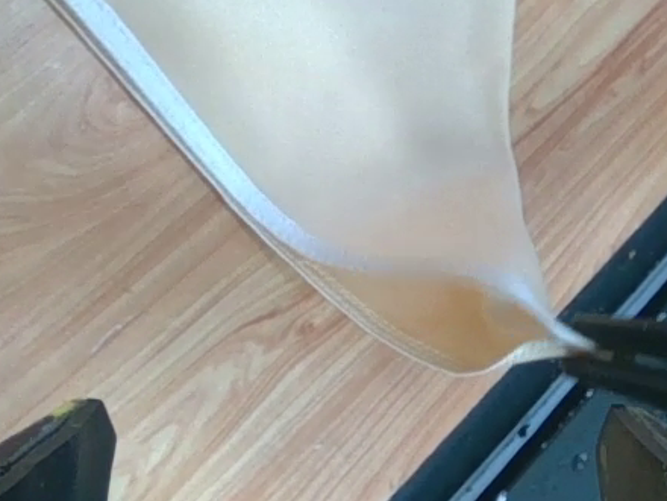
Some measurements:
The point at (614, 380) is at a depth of 262 millimetres.
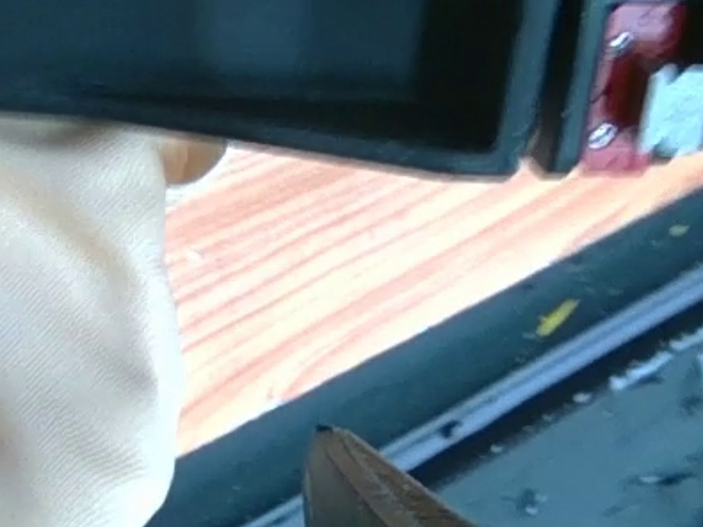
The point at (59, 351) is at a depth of 159 millimetres.
